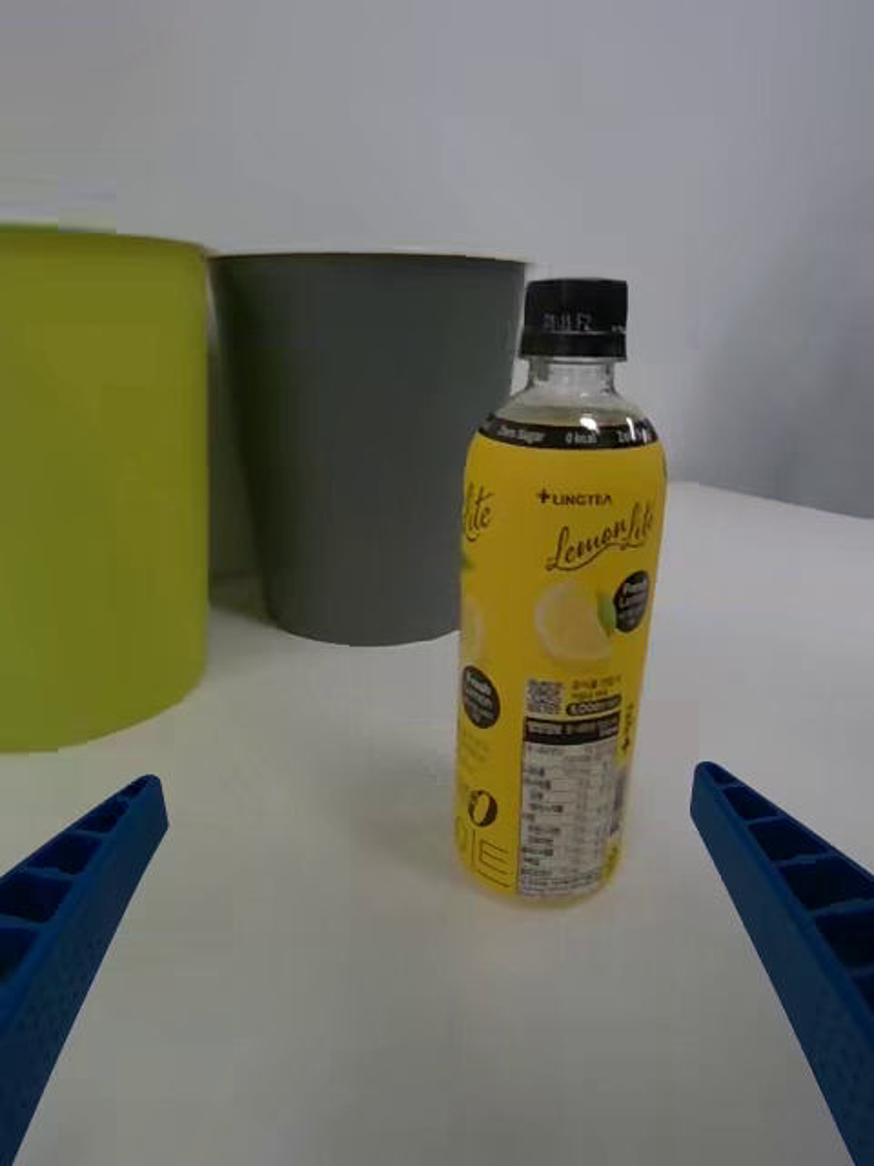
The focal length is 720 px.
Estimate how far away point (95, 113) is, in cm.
42.1
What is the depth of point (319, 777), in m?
0.33
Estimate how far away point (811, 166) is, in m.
0.84
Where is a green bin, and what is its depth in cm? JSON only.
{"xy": [91, 485], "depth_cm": 31.4}
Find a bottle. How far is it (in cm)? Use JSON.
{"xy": [556, 602], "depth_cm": 21.0}
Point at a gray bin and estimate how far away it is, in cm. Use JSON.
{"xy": [365, 447], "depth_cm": 40.9}
